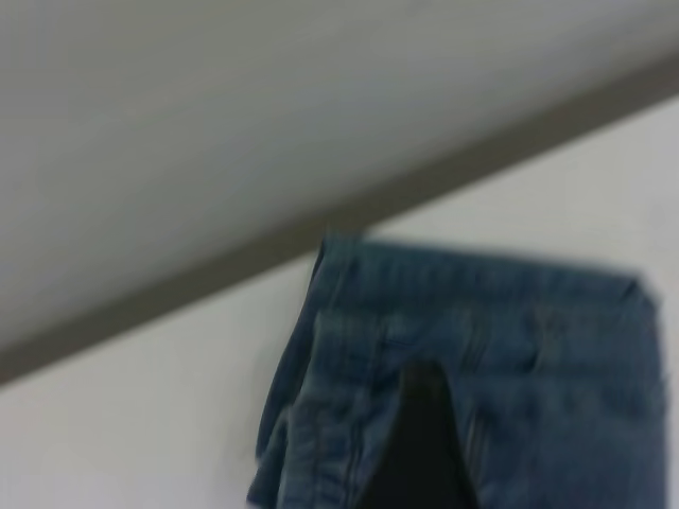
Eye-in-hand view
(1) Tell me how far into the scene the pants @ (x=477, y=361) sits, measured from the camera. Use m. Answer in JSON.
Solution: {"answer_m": 0.454}
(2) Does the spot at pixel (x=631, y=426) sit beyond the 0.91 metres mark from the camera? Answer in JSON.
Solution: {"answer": false}
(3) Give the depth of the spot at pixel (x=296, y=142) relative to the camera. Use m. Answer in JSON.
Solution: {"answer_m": 0.464}
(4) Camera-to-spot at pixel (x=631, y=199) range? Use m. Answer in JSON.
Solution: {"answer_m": 0.495}
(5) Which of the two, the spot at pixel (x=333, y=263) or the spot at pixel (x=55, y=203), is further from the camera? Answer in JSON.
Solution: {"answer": "spot at pixel (x=333, y=263)"}
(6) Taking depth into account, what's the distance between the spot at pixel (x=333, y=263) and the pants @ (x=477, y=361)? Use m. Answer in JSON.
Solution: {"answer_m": 0.125}
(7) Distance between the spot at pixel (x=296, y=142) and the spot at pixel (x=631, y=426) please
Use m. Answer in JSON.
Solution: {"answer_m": 0.301}
